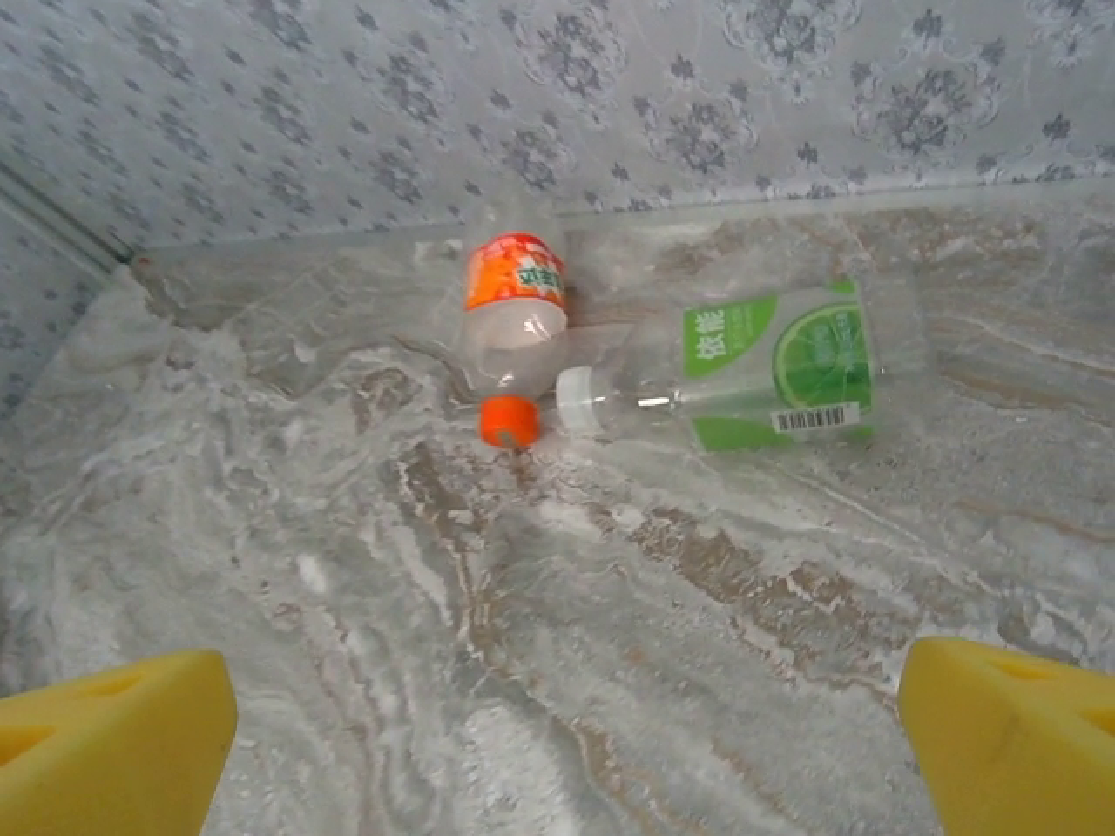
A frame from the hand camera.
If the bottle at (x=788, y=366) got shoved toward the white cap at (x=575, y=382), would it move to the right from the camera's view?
no
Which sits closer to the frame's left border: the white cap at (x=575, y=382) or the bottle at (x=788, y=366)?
the white cap
